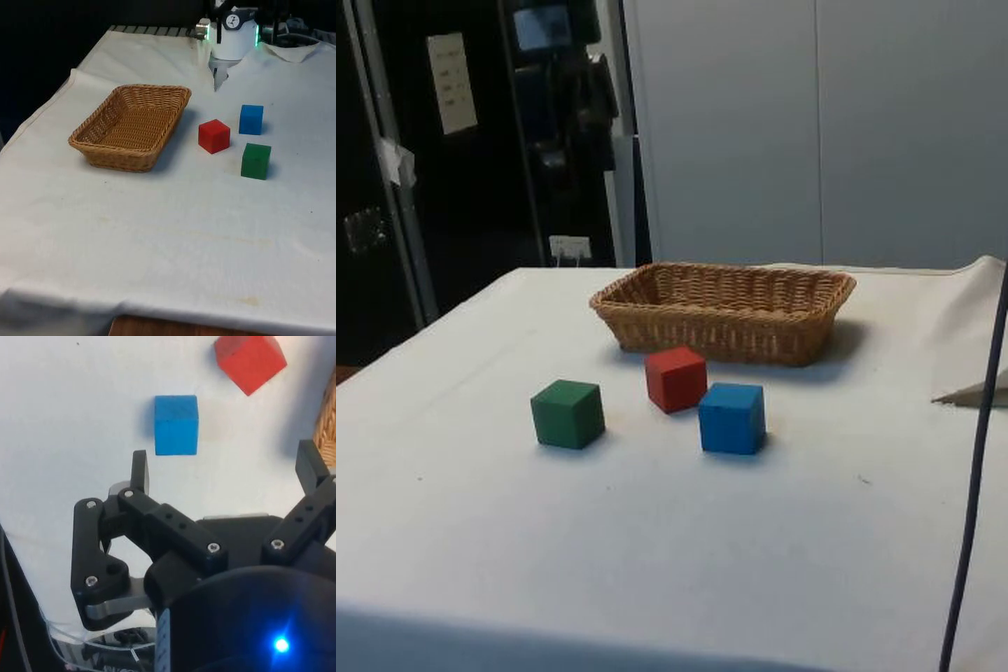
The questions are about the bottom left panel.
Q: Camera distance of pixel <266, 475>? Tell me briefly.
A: About 58.4 centimeters from the camera.
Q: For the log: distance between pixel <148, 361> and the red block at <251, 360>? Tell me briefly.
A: Estimated: 11.5 centimeters.
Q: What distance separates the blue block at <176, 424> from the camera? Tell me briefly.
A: 46.8 centimeters.
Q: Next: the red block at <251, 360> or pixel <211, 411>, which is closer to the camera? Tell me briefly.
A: The red block at <251, 360> is nearer.
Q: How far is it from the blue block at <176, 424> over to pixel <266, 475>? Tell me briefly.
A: 17.8 centimeters
